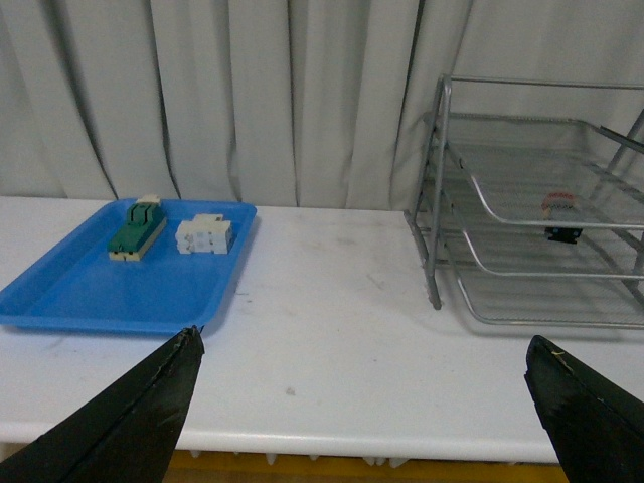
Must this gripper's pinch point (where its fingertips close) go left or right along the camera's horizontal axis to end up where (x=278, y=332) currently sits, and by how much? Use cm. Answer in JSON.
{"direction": "left", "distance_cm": 6.0}

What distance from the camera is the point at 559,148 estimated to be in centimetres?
67.2

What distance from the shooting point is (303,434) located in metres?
0.36

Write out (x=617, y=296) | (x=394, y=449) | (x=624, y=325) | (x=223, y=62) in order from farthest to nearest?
(x=223, y=62) → (x=617, y=296) → (x=624, y=325) → (x=394, y=449)

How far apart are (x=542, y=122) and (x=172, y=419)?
727 millimetres

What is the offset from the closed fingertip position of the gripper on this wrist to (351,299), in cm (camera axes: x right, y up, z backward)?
(3.1, -4.7, -43.0)

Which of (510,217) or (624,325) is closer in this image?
(510,217)

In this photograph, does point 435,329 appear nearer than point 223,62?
Yes

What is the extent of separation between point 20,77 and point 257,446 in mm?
700

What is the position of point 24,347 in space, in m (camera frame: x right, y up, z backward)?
(-0.331, -0.112, -0.443)

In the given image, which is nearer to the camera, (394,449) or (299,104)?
(394,449)

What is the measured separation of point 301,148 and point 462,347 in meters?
0.41

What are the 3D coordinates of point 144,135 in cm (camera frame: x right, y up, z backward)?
(-30.6, 19.4, -69.0)

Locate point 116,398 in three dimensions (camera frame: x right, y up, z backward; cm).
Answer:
(-3.7, -2.8, -7.2)

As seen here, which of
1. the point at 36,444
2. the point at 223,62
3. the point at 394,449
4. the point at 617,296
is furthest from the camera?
the point at 223,62

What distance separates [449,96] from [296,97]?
0.869 feet

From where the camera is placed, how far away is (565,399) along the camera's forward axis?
0.08m

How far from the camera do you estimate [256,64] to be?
2.004 feet

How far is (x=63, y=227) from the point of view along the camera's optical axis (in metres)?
0.68

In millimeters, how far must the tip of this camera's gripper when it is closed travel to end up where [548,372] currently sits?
45

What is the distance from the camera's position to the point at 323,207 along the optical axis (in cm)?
76.1

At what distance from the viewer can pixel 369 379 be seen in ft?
1.36

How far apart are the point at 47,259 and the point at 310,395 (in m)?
0.41

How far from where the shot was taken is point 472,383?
414mm

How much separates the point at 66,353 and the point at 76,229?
25.2cm

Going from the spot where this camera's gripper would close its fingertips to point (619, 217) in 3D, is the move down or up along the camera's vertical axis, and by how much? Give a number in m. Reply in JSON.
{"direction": "up", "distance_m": 0.061}

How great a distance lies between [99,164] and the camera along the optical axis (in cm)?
72.7
